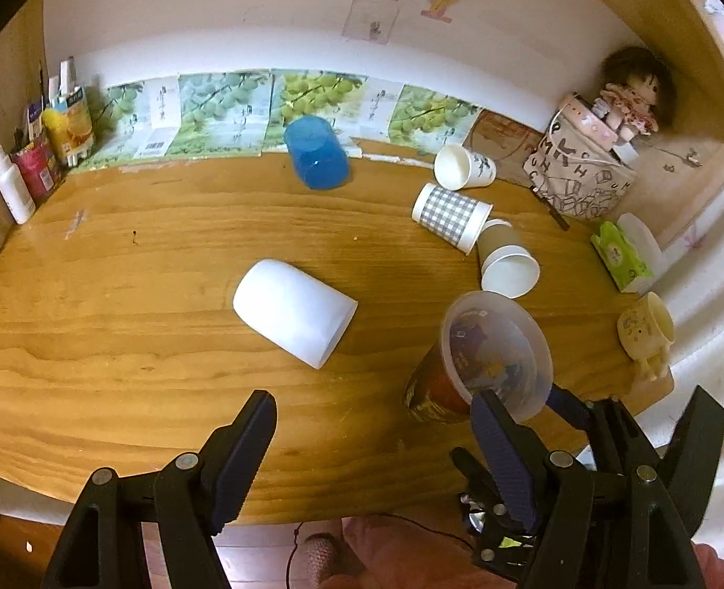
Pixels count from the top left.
How far off is the spot at (504, 344) from whoever took this picture? A rough figure will do. Spell it out. twenty-one centimetres
Estimate how far from the lens the spot at (229, 449) is. A rough figure will do. Spell it out. eight centimetres
At what distance from the camera does the spot at (126, 159) appear? A rough figure will do. Spell it out. thirty-seven centimetres
Depth to the spot at (323, 299), please. A rough figure will do. Spell it out. twenty-five centimetres
Is the camera closer to the spot at (605, 423) than to the spot at (132, 260)? Reply YES or NO. YES
How far into the scene is the spot at (384, 416), counting from the camera? A rough figure will do. Spell it out. twenty-six centimetres
Calculate the distance from the spot at (323, 299) to the spot at (605, 423). A rough figure will do. Spell it out. twenty-three centimetres
